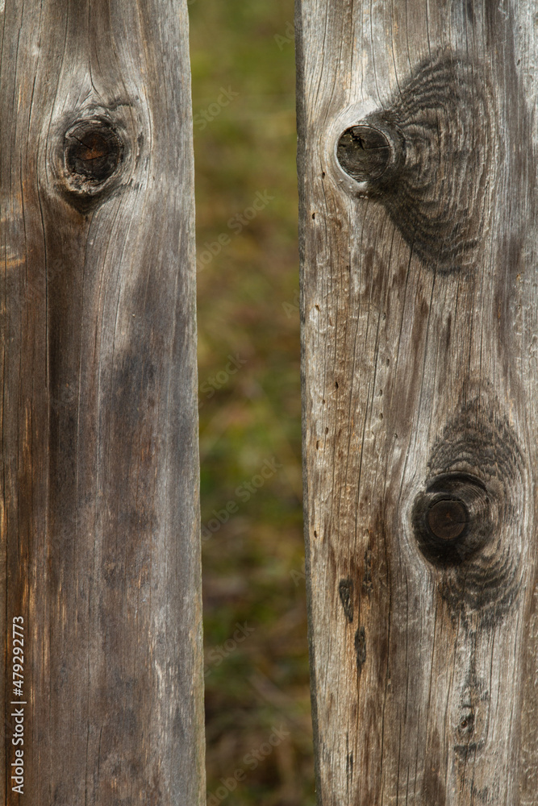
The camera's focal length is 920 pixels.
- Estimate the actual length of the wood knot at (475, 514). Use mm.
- About 103 mm.
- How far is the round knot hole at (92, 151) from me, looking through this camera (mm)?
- About 415 mm.
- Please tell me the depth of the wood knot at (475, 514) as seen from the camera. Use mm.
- About 425 mm.
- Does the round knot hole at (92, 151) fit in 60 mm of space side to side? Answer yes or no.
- Yes.
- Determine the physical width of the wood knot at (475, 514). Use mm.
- About 54 mm.
